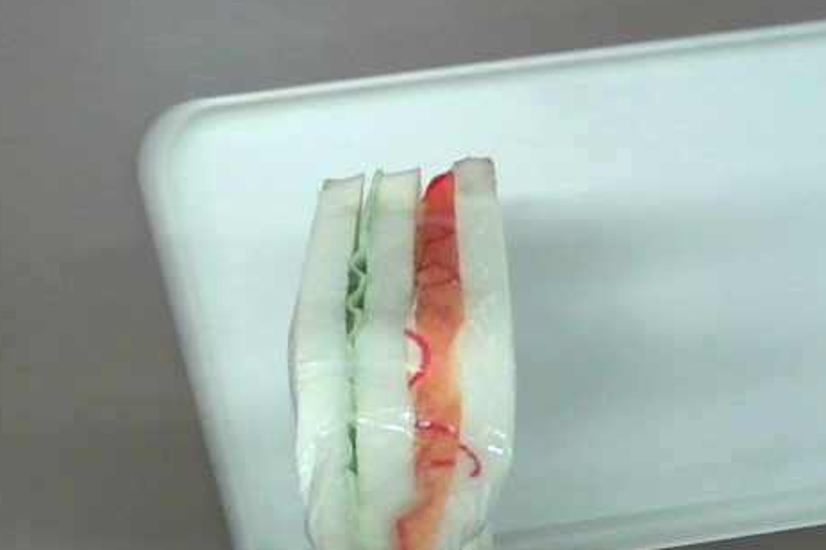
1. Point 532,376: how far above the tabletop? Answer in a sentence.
Measured up from the tabletop, point 532,376 is at 0.000 meters.
